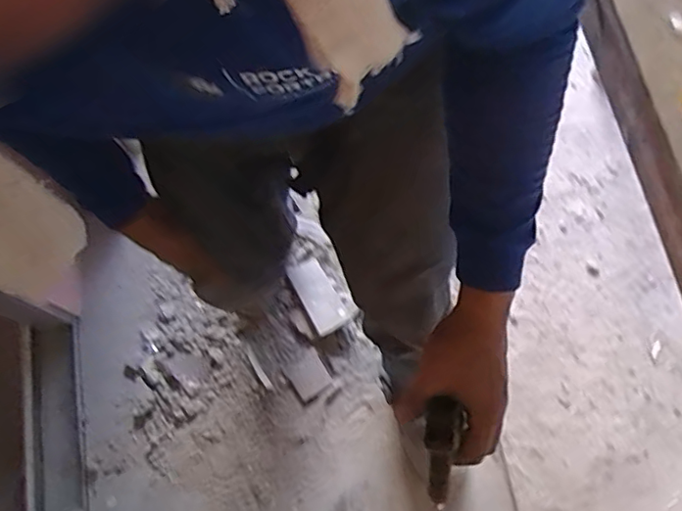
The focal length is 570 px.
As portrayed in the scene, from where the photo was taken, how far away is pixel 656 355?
48.82 inches

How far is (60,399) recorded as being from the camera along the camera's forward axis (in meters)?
1.217

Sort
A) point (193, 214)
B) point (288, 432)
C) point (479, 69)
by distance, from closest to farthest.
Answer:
point (479, 69), point (193, 214), point (288, 432)

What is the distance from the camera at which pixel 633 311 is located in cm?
127.1

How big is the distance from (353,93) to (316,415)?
107.1 centimetres

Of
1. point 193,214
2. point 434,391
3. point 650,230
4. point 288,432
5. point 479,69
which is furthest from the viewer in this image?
point 650,230

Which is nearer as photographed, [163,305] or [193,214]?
[193,214]

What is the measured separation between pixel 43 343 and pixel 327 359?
61.2 centimetres

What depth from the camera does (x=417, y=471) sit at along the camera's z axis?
3.820ft

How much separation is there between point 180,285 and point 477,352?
959 millimetres

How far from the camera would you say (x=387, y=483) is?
1.164m

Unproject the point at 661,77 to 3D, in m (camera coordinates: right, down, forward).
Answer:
(0.245, -0.136, 0.436)

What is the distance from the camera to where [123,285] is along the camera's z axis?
4.267 ft

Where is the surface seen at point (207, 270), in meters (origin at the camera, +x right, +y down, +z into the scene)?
(-0.168, 0.019, 0.721)

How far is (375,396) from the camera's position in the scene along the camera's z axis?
1.224 m

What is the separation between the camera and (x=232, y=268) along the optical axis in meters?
0.703

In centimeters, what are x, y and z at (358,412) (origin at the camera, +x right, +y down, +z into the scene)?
(3.6, 33.1, 120.5)

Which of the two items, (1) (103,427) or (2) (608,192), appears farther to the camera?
(2) (608,192)

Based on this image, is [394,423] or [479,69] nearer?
[479,69]

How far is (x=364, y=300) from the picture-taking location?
76.3cm

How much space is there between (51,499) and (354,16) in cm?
124.3

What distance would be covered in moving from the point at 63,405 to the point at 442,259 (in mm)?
937

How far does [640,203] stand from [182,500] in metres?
1.200
